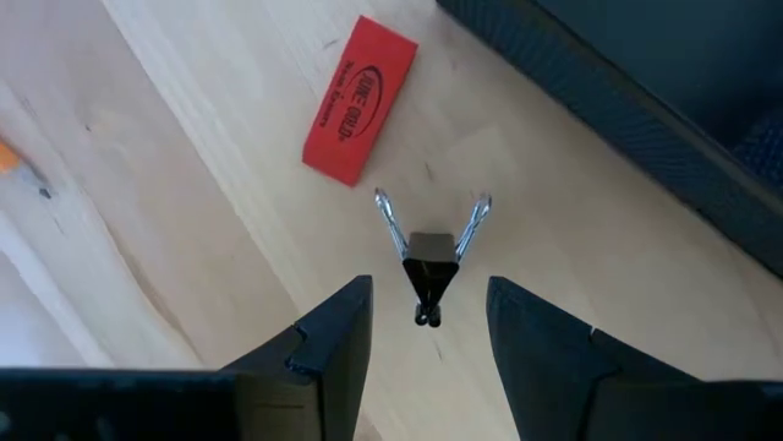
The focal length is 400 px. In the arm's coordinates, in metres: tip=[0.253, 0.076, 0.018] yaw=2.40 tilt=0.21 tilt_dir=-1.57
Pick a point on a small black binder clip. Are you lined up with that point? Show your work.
Small black binder clip: pixel (427, 265)
Where the gripper would land: (431, 293)
Error right in the image ≈ -0.001 m
Error up in the image ≈ 0.009 m
Image right, in the arm's axes = (cos(yaw), sin(yaw)) = (cos(2.40), sin(2.40)) = (-0.737, 0.675)
Image up, in the arm's axes = (-sin(yaw), cos(yaw)) = (-0.675, -0.737)
Move = error right × image right + error up × image up = -0.001 × (-0.737, 0.675) + 0.009 × (-0.675, -0.737) = (-0.005, -0.007) m
New position = tip + move = (0.253, 0.076) + (-0.005, -0.007) = (0.248, 0.069) m
Length of the move = √((-0.005)² + (-0.007)²) = 0.009 m
Lined up (within 0.02 m)? 0.009 < 0.02, so yes
